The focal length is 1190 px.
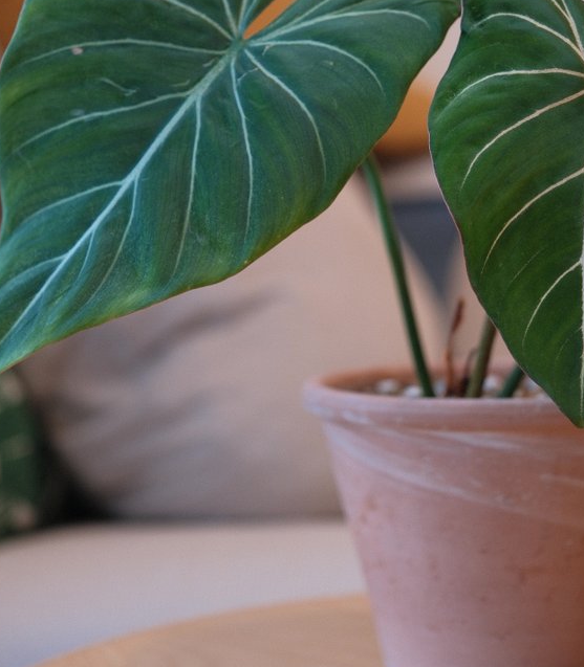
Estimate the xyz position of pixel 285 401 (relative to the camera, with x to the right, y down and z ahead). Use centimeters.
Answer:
(-1, 6, 114)

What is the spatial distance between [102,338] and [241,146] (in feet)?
2.38

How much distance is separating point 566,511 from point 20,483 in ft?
2.28

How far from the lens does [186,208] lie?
0.47 metres

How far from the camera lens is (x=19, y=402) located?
1173 mm

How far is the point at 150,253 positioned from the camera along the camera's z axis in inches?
18.4

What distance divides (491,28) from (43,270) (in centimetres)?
20

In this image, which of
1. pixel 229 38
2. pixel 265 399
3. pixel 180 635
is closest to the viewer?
pixel 229 38

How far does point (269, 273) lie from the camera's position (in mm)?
1191

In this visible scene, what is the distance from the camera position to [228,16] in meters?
0.54

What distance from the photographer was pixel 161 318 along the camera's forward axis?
117 cm

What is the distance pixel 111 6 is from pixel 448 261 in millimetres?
852

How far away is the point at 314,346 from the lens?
1.16m

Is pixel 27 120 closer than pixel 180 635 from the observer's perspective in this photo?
Yes

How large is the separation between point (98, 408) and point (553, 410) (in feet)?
2.29

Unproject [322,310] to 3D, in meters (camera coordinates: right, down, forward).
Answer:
(0.03, -0.02, 1.18)

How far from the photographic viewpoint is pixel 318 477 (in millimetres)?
1139

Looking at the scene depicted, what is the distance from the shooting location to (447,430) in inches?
22.0

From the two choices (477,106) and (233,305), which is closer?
(477,106)

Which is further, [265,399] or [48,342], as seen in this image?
[265,399]

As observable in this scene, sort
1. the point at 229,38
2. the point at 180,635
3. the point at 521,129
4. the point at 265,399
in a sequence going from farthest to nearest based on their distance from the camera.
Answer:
the point at 265,399 → the point at 180,635 → the point at 229,38 → the point at 521,129

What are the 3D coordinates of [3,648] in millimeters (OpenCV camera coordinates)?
(-217, 237, 919)

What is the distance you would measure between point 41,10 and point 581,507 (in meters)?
0.34
